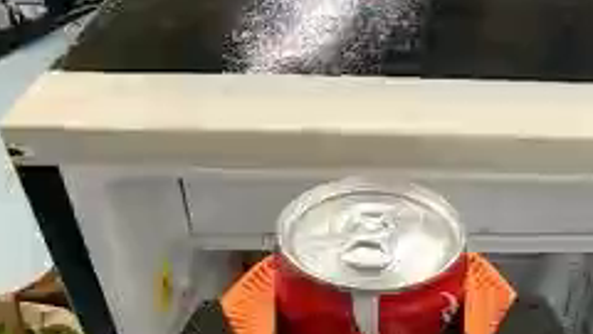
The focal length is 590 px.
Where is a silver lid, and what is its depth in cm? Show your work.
Pixel: (366, 238)
Opposite edges: (277, 235), (463, 235)
Apparent size = 463 − 277 = 186 px
Real size ≈ 5.1 cm
Depth = focal length × real size / apparent size = 590 × 5.1 / 186 = 16.2 cm
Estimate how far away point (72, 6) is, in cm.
211.9
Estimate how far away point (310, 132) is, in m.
0.26
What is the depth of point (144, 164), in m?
0.26
